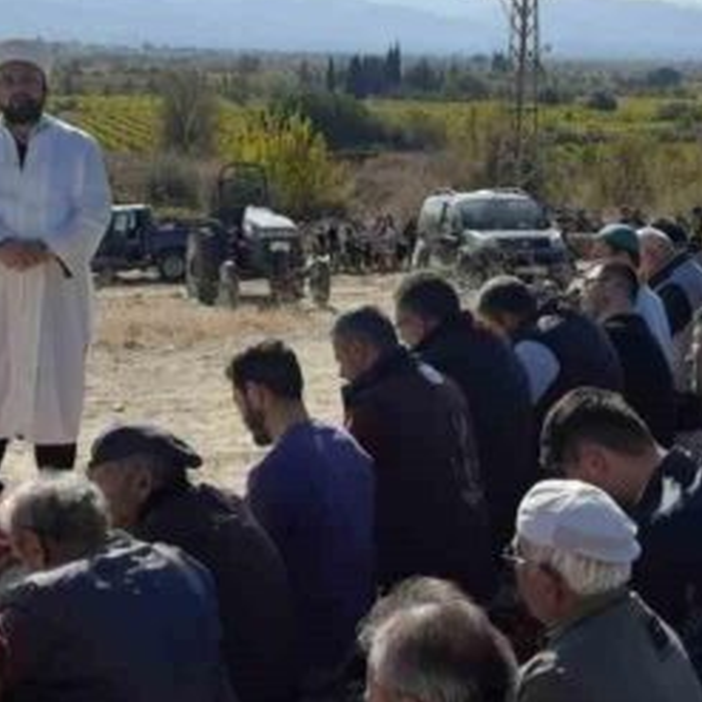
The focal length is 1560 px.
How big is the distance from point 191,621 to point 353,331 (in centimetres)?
181

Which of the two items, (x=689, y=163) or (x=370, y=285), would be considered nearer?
(x=370, y=285)

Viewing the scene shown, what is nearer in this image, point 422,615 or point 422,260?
point 422,615

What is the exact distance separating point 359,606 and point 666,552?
1.10m

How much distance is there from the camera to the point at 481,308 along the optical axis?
6068mm

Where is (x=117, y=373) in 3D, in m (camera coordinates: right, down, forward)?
(-1.81, 0.17, 12.41)

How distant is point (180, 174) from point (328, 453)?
46199 millimetres

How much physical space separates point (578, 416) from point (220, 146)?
57735 millimetres

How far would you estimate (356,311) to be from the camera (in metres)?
4.78

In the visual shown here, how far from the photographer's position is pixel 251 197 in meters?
37.3

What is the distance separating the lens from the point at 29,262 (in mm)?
5787

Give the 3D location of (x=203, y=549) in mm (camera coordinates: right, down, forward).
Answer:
(-322, 435, 3513)

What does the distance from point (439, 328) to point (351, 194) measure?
155 ft

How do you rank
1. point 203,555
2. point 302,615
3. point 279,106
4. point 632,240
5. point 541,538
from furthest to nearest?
point 279,106 → point 632,240 → point 302,615 → point 203,555 → point 541,538

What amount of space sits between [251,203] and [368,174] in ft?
66.1

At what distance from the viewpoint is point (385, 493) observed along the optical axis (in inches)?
185

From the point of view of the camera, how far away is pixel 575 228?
2840 centimetres

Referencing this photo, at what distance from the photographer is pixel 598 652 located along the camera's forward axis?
2.78 m

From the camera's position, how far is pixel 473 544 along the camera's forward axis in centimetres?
477

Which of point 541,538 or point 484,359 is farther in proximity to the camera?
point 484,359

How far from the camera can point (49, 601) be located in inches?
114

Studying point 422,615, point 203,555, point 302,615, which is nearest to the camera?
point 422,615

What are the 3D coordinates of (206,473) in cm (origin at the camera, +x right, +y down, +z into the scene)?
(-71, 60, 791)
